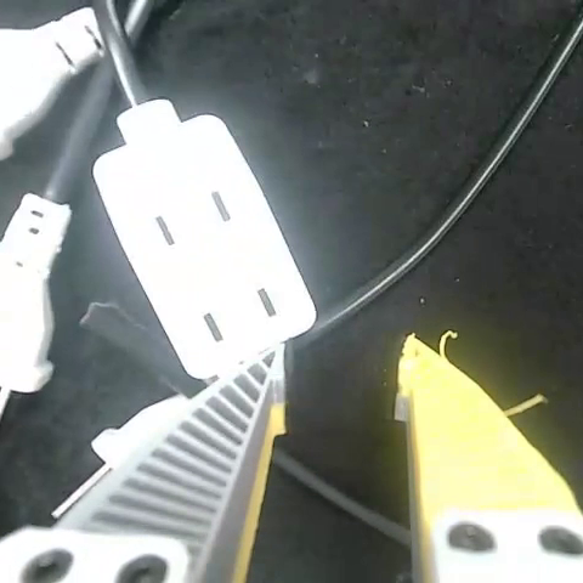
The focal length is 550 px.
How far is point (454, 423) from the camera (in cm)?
10.1
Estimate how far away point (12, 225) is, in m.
0.113
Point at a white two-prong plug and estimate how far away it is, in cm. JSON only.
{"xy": [12, 304], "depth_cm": 11.2}
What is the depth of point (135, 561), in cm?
6.6
